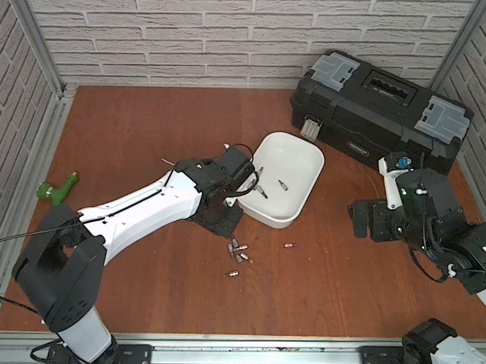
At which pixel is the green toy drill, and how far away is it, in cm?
(60, 197), 97.2 cm
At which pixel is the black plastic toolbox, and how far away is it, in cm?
(427, 131), 90.1 cm
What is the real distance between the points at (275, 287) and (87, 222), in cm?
52.9
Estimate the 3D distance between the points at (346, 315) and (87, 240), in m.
0.598
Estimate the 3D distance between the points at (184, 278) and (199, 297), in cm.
5.3
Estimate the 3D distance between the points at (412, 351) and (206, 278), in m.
0.414
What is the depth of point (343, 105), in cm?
96.2
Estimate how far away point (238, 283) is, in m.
0.858
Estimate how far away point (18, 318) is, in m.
0.815
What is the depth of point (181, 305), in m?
0.829
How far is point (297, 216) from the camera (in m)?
0.893
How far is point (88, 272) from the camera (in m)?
0.432
